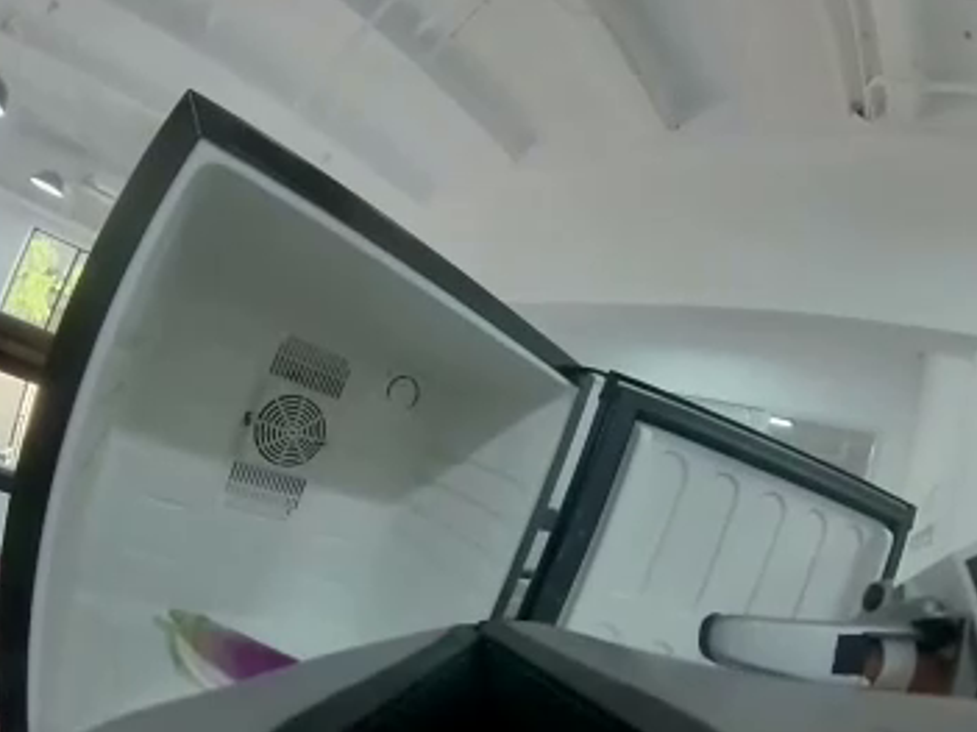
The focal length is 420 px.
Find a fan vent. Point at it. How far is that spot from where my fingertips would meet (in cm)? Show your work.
Where the fingertips would meet: at (491, 619), depth ≈ 11.0 cm
Fan vent: at (290, 432), depth ≈ 46.7 cm
Forward = object depth - fingertip depth = 46.7 - 11.0 = 35.7 cm
Right of the fingertips ≈ -20.7 cm
Down from the fingertips ≈ -4.5 cm
Straight-line distance = √(forward² + right² + down²) = √(35.7² + (-20.7)² + (-4.5)²) = 41.5 cm
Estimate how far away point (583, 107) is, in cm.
261.6
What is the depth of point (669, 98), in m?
2.199
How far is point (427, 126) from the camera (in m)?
3.164
